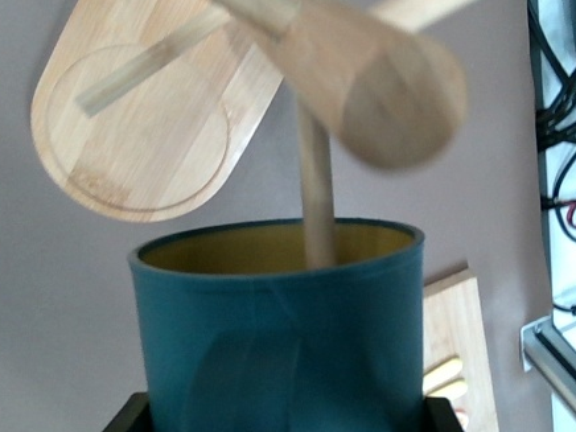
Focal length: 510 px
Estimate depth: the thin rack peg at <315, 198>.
12.6 cm
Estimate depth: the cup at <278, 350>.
9.8 cm
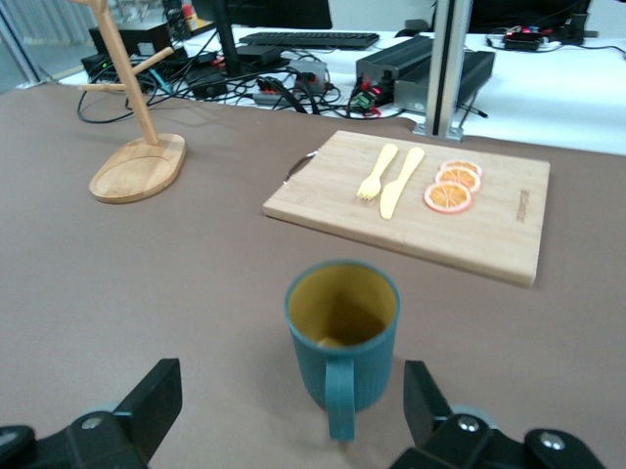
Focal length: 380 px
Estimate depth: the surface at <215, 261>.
45.5 cm
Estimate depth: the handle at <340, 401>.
23.4 cm
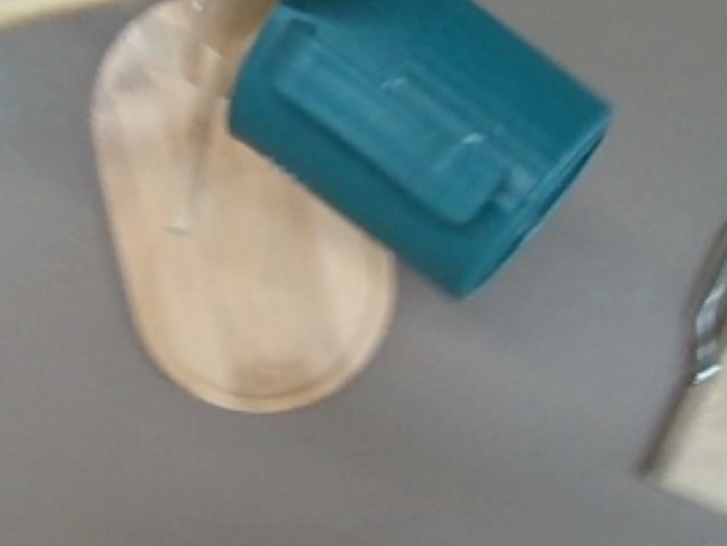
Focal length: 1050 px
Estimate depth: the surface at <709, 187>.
61.6 cm
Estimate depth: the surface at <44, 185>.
53.0 cm
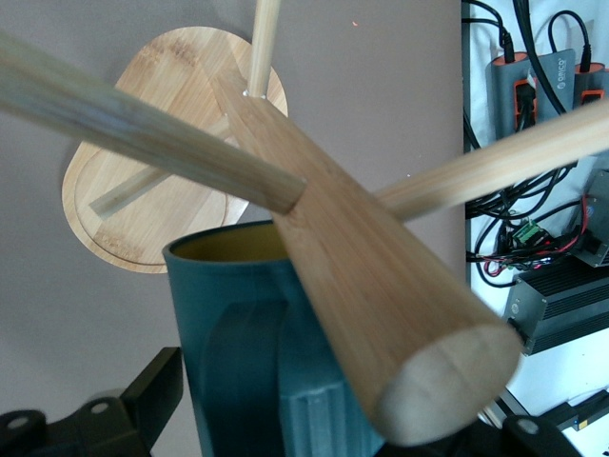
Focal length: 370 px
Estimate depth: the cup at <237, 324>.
9.8 cm
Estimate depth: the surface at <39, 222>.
29.9 cm
